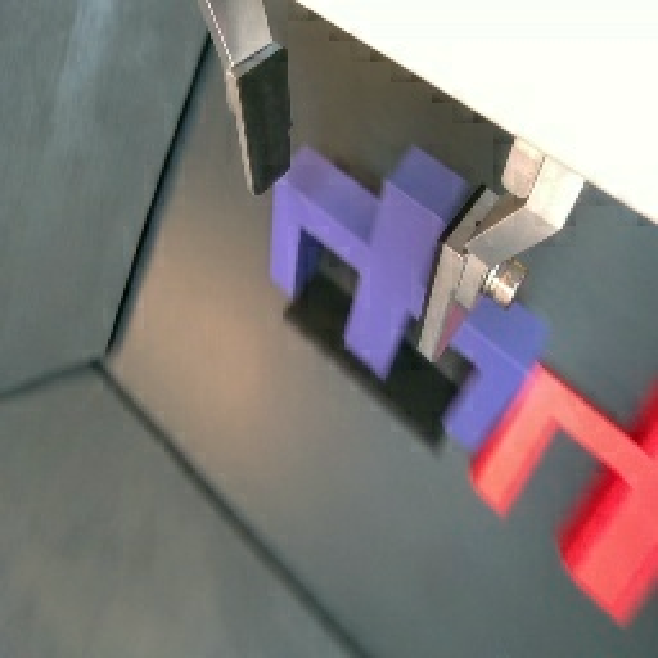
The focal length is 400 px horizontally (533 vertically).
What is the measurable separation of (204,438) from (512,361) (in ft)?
0.83

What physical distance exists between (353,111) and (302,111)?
39 millimetres

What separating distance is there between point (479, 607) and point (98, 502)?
0.30 metres

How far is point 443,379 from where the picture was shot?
26.4cm

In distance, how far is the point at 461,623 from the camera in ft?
0.93

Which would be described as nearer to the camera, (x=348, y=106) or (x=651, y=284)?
(x=651, y=284)

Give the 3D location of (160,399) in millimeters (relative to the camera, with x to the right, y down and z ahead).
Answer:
(-144, 48, 356)

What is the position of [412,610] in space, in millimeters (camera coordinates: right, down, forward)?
(67, 156, 293)

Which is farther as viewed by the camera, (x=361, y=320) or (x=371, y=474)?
(x=371, y=474)

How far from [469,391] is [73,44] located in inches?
12.44

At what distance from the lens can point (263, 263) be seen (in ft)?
1.02

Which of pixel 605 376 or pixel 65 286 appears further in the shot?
pixel 65 286

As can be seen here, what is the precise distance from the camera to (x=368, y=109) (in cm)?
27.7

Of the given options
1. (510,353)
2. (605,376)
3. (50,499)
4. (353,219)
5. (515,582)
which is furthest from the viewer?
(50,499)

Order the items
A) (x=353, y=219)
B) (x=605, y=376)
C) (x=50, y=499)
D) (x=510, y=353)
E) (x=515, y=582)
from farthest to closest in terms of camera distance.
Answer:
(x=50, y=499)
(x=515, y=582)
(x=605, y=376)
(x=353, y=219)
(x=510, y=353)

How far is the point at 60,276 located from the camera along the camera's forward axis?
0.33 meters

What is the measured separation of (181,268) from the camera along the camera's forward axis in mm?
338

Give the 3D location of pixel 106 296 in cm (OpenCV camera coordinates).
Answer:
(-18.6, -2.0, 34.5)

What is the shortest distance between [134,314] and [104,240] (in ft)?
0.18

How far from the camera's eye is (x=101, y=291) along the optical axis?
343 mm

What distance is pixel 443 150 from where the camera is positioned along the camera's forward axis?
263mm

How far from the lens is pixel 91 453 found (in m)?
0.34

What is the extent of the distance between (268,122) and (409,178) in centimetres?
7.0
